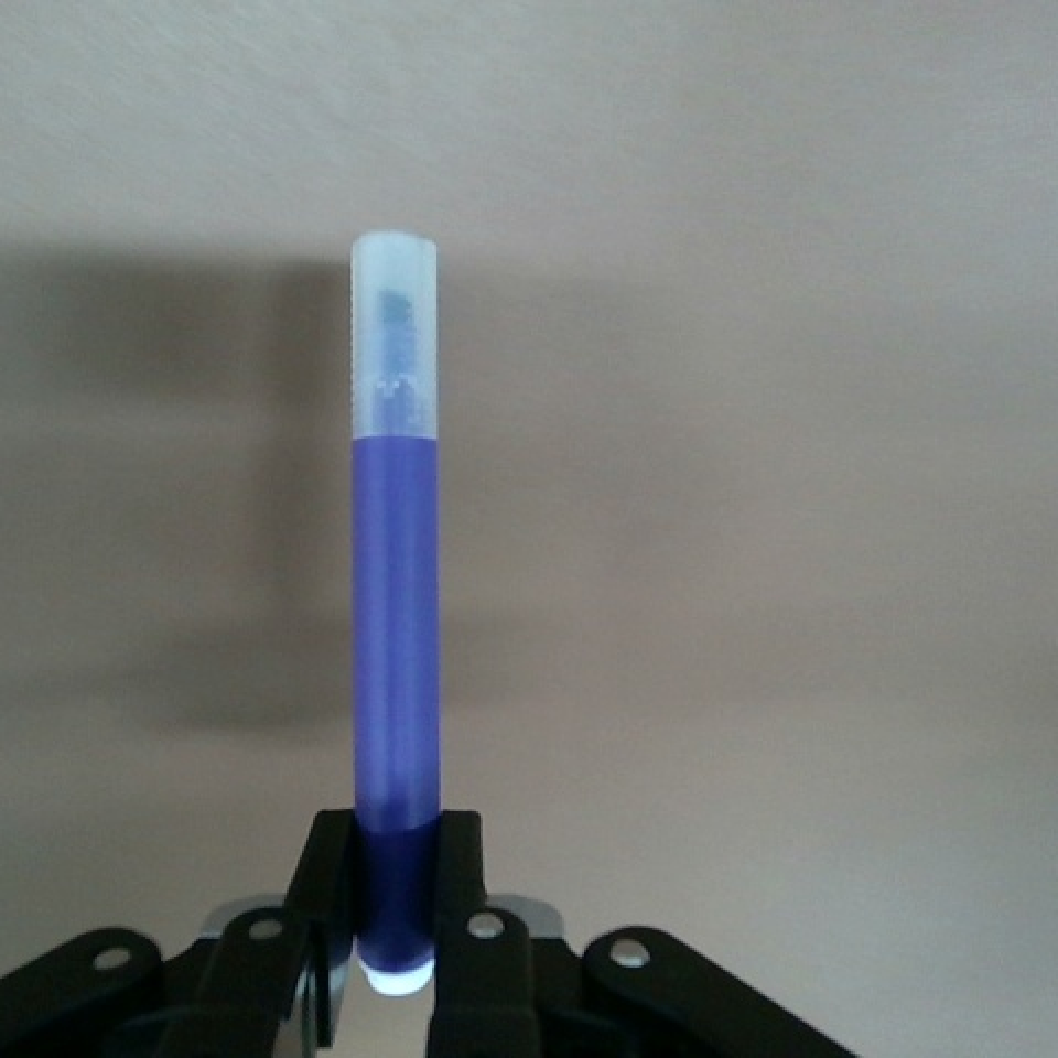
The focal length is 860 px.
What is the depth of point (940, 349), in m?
0.239
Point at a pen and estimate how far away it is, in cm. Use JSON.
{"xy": [393, 640], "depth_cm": 14.5}
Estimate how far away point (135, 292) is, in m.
0.187
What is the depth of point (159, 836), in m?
0.250
